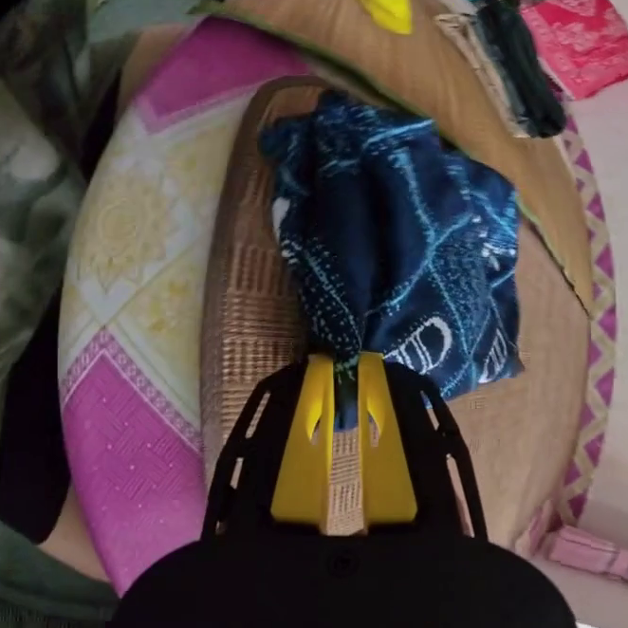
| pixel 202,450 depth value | 0.174 m |
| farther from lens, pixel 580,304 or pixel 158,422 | Pixel 580,304 |
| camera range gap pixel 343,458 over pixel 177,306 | 0.032 m |
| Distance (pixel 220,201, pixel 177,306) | 0.086 m |
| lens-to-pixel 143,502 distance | 0.144 m |
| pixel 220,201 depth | 0.199 m |
